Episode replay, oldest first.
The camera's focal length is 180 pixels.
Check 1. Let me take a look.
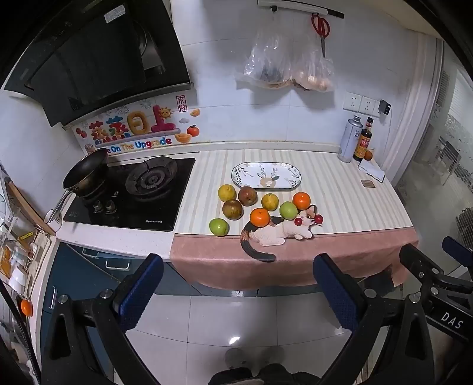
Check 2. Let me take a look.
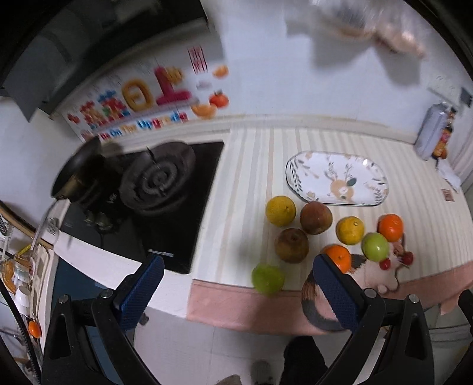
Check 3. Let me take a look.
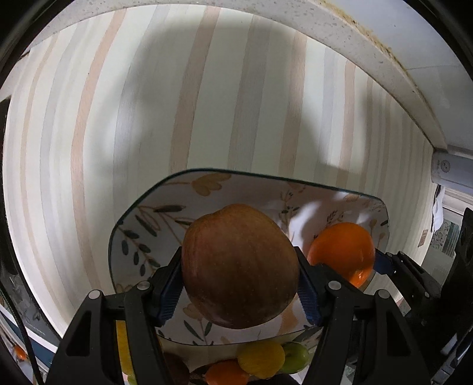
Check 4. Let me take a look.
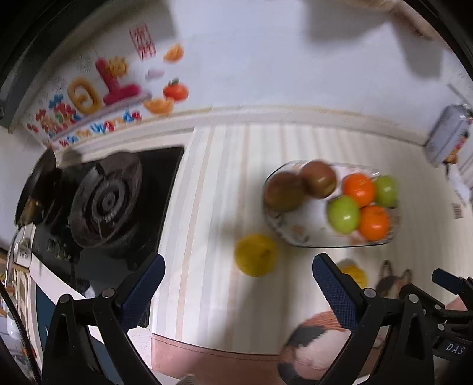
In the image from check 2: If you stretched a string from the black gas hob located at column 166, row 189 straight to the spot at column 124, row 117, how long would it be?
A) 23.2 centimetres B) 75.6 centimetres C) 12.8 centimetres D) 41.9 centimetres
D
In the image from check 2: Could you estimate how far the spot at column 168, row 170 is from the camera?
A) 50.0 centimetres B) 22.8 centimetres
A
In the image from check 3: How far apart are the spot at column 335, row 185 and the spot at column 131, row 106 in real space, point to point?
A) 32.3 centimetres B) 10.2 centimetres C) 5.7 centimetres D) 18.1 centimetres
D
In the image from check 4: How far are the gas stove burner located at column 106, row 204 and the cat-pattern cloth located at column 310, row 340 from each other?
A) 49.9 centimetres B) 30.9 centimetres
A
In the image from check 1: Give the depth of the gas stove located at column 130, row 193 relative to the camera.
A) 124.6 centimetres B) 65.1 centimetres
B
